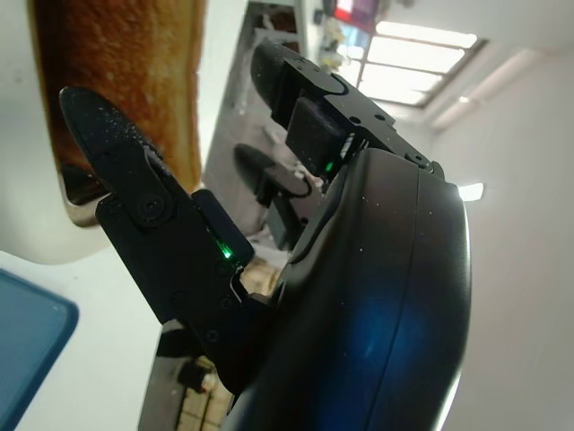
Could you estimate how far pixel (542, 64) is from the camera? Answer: About 2.92 m.
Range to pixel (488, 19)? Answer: About 2.55 m.
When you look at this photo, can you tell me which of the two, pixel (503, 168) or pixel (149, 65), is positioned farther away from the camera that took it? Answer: Pixel (503, 168).
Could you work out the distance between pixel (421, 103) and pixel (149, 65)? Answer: About 4.87 m.
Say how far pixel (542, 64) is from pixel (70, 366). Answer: About 4.55 m.
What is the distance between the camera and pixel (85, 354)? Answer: About 0.36 m.
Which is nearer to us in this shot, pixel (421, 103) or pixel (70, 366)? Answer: Pixel (70, 366).
